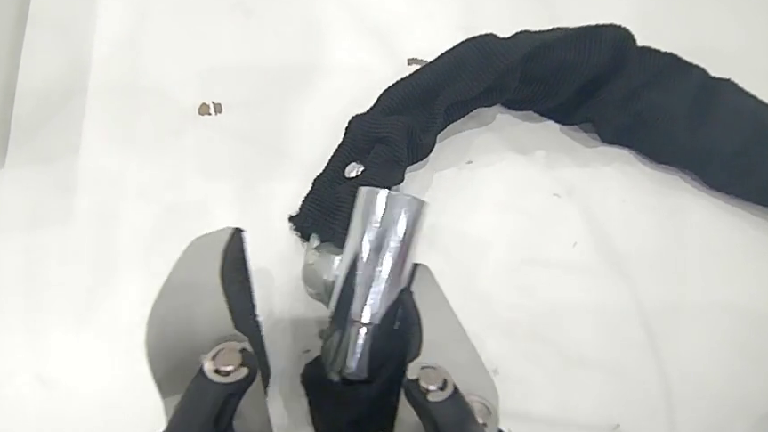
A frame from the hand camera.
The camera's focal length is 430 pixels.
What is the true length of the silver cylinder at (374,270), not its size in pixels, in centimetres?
It comes to about 4.8 cm.
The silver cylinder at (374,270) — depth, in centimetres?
About 10.7 cm.
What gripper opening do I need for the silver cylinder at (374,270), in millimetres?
About 16 mm.
